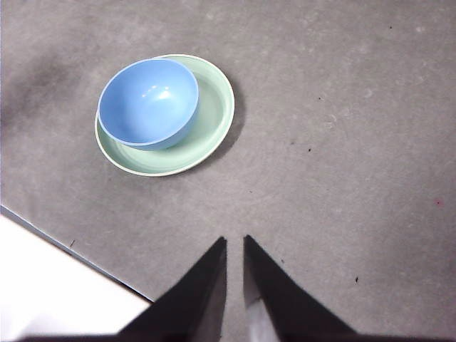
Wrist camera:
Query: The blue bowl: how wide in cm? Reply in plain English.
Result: The blue bowl is approximately 12.6 cm in width.
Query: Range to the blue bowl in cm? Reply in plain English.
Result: The camera is separated from the blue bowl by 47.2 cm.
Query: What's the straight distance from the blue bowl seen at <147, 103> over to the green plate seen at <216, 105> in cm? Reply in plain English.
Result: The blue bowl seen at <147, 103> and the green plate seen at <216, 105> are 10.2 cm apart.
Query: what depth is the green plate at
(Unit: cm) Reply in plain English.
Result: The green plate lies at roughly 45.7 cm from the camera.
